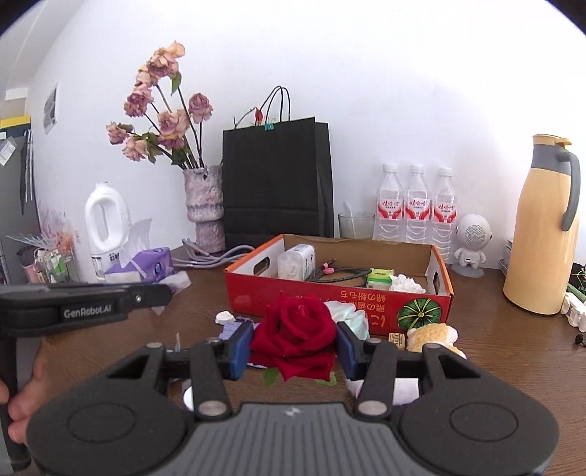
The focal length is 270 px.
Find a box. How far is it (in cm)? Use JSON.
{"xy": [253, 286], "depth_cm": 39.9}
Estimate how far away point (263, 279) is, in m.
0.39
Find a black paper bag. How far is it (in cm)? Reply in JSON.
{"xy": [277, 171], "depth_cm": 58.2}
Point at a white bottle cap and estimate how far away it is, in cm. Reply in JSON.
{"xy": [387, 167], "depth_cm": 55.0}
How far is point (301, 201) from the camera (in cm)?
57.9
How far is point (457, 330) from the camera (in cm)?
34.5
